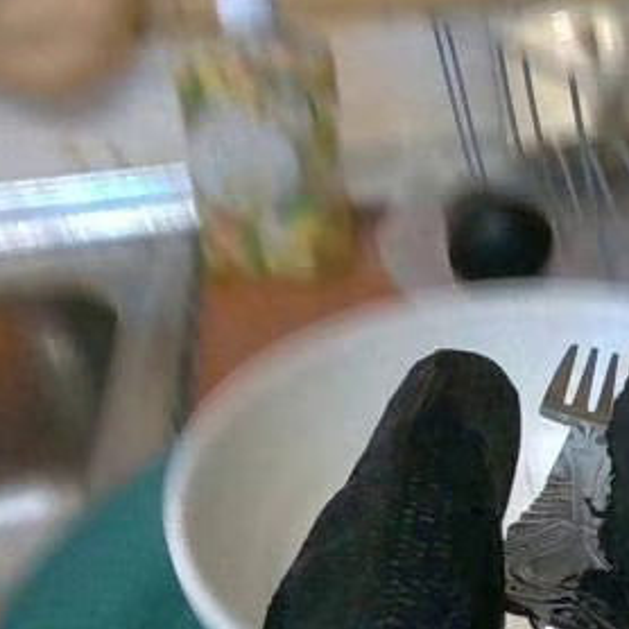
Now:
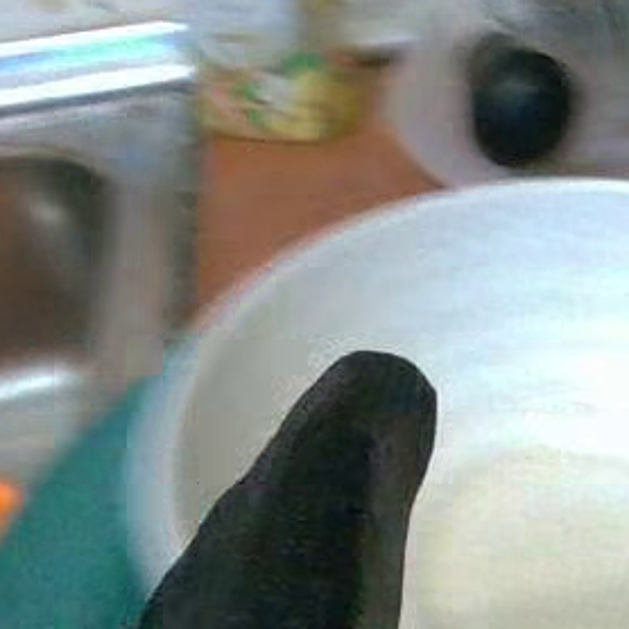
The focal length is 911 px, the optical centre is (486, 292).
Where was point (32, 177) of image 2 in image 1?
[43, 308]
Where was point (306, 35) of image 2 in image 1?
[305, 186]
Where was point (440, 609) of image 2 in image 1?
out of view
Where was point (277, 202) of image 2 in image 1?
[273, 330]
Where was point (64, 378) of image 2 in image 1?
[52, 504]
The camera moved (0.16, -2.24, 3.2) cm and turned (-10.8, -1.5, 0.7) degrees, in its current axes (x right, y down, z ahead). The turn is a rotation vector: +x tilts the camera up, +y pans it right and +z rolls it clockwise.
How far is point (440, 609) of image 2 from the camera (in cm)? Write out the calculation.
Match in image 1: out of view, so can't triangulate
Depth ≈ 21.0 cm
